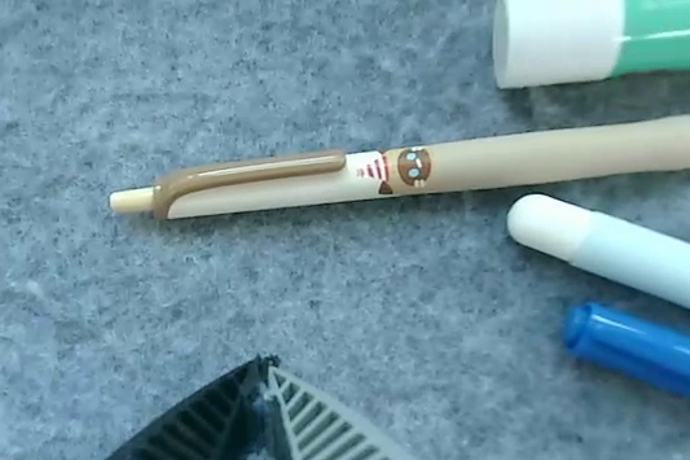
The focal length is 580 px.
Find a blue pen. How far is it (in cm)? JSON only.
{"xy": [629, 349], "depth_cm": 12.3}
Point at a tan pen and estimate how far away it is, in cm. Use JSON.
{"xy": [409, 169], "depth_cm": 13.4}
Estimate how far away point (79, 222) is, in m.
0.157
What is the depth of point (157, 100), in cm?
15.8
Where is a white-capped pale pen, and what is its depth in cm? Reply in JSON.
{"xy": [603, 252], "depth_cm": 12.6}
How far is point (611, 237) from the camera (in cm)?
12.5
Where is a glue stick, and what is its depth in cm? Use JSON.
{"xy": [590, 29], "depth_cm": 12.3}
